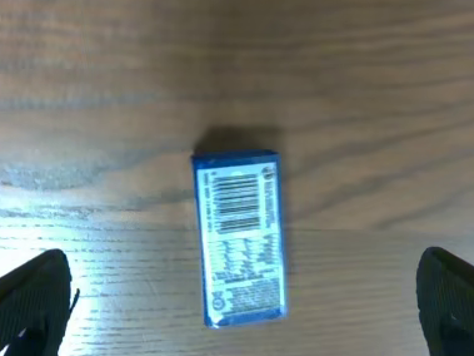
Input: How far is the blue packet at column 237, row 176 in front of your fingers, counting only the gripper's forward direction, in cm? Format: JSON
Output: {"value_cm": 8.0}
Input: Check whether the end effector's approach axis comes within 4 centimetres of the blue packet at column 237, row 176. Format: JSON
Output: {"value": true}
